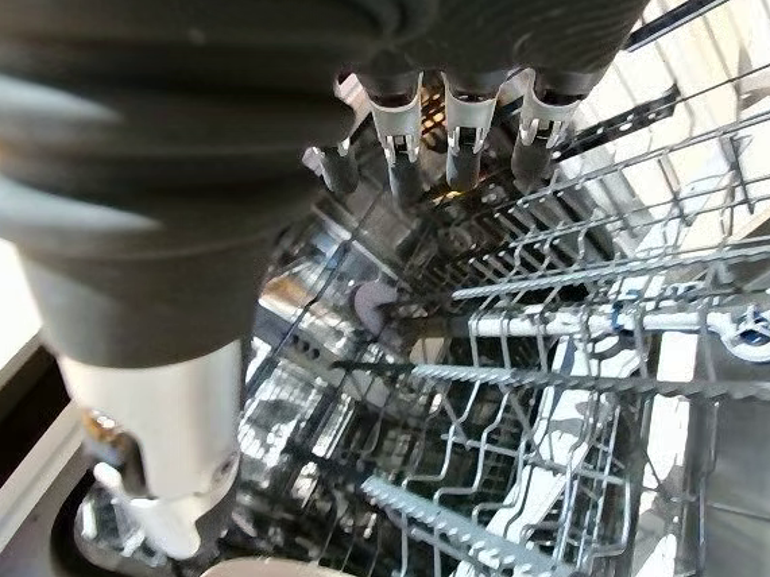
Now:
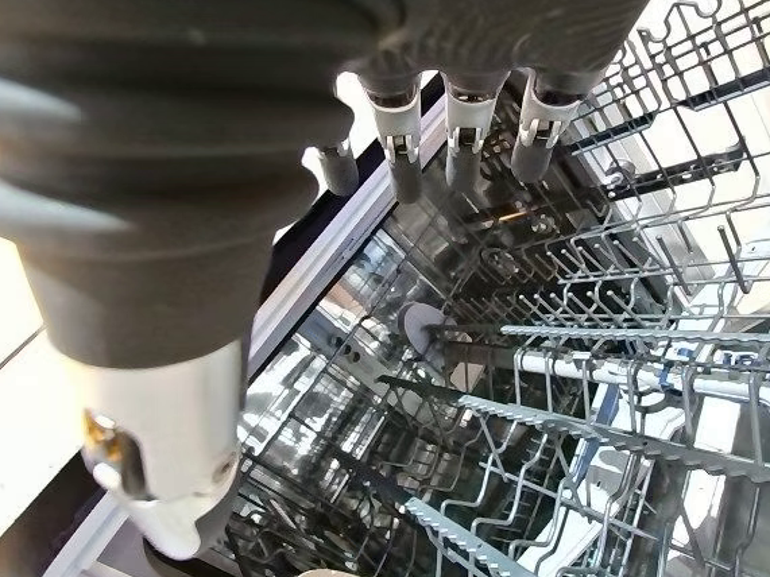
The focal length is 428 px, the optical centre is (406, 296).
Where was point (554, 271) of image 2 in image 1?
[505, 236]
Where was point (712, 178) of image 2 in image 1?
[649, 126]
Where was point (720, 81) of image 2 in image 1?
[649, 18]
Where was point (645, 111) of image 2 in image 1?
hidden
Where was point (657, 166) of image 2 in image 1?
[596, 120]
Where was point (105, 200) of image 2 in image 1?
on the gripper
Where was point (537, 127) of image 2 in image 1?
on the gripper
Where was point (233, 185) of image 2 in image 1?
on the gripper
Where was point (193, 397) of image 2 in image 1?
on the gripper
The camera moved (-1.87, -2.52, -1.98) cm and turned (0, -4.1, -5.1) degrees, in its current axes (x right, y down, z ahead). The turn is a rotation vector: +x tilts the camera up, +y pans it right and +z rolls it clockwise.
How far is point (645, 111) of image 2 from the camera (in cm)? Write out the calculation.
Same point in image 1: hidden, so can't triangulate
Estimated depth ~ 38.8 cm
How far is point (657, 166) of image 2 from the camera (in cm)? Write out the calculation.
Same point in image 1: (596, 120)
Lens distortion: small
Without the rotation = (596, 120) rotated by (0, 4.1, 5.1) degrees = (650, 133)
Disparity in y = 133 - 166 = -33 px
Pixels from centre = 133 - 296 = -163 px
Depth = (focal length * move down - pixels from centre * move ahead) / disparity = (428 * (-2.52) - (-163) * (-1.98)) / (-33) = (-1078.56 - 322.74) / (-33) = -1401.3 / (-33) = 42.5 cm
